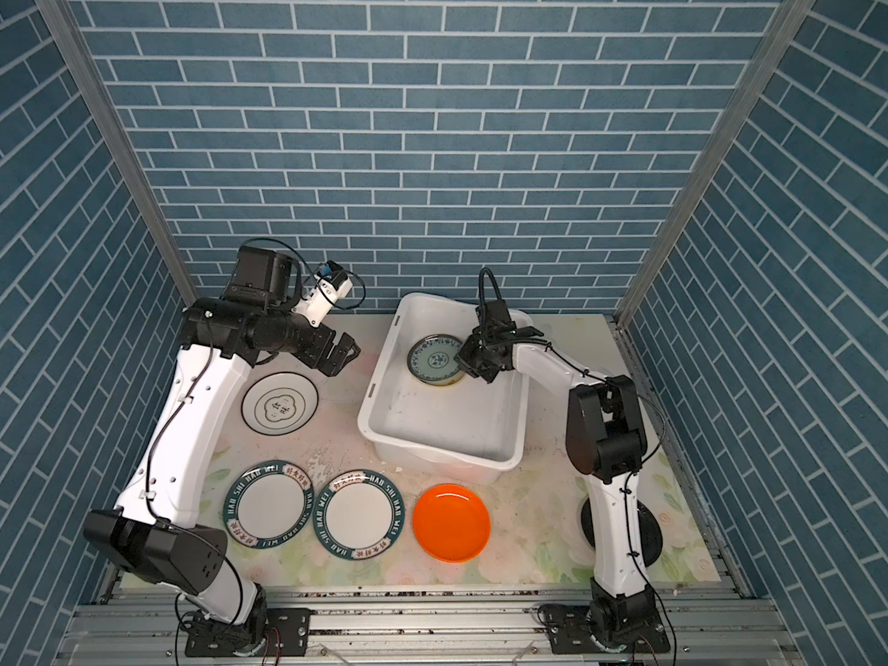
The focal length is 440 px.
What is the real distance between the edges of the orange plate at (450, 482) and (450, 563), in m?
0.153
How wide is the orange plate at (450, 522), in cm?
15.3
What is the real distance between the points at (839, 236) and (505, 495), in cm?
68.9
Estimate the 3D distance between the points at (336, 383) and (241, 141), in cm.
56.4
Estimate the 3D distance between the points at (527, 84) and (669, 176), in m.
0.397
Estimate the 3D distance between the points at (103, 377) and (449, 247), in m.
0.800
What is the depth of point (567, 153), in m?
0.917
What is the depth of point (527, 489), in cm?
92.1
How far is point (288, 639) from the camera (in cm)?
73.7
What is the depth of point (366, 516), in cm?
87.3
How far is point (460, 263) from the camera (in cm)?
113.2
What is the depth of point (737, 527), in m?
0.863
